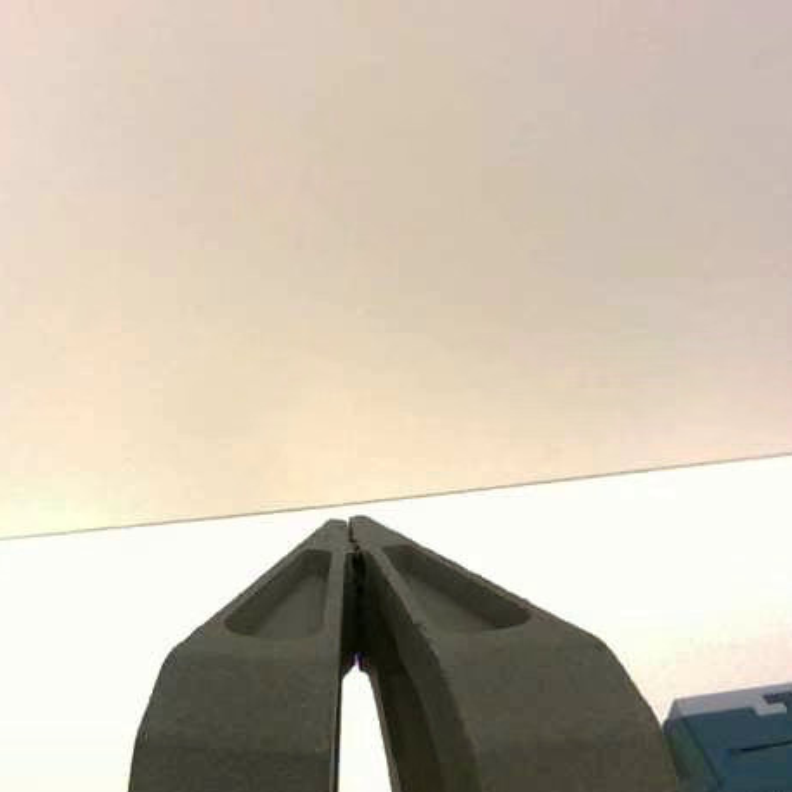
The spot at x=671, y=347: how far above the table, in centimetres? 12.4 centimeters
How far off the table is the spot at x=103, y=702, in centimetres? 0.0 centimeters
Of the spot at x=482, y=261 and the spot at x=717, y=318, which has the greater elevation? The spot at x=482, y=261
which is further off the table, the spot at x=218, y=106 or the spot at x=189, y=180 The spot at x=218, y=106
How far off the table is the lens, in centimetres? 45.2 centimeters
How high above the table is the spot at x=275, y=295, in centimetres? 20.4 centimeters
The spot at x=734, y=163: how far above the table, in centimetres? 26.7 centimeters
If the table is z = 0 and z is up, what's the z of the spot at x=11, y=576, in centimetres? 0.0 centimeters
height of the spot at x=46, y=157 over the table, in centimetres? 31.5 centimeters
